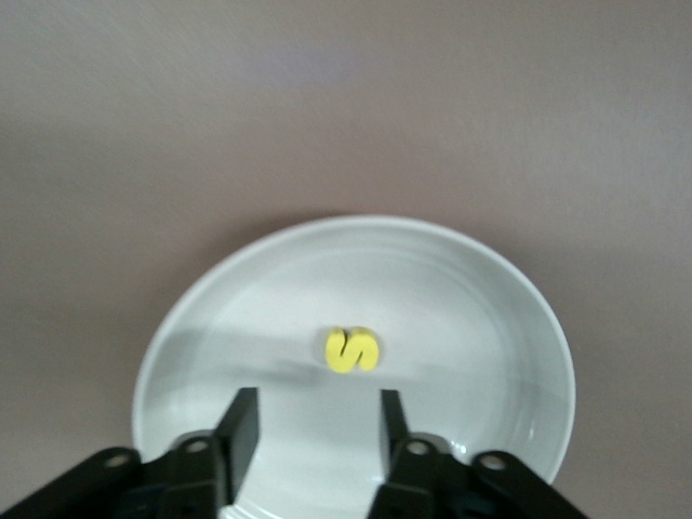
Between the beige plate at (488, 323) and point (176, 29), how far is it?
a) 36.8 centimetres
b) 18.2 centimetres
b
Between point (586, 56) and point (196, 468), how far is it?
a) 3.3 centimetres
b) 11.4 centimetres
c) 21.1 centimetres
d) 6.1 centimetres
c
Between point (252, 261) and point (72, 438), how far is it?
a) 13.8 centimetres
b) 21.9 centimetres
a
